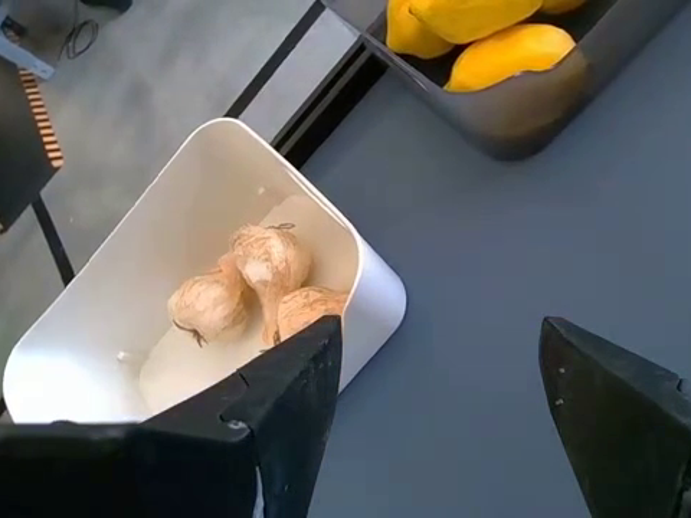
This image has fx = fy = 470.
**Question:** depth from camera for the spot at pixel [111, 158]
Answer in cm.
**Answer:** Roughly 221.7 centimeters.

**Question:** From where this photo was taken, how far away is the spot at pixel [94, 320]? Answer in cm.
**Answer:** It's 30.0 centimeters away.

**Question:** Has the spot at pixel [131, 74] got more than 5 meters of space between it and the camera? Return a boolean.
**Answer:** False

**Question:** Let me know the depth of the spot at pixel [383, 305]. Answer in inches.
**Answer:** Close to 9.3 inches.

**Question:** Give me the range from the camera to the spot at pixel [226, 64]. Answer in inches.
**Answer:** About 77.2 inches from the camera.

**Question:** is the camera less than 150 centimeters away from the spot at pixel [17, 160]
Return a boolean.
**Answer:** False

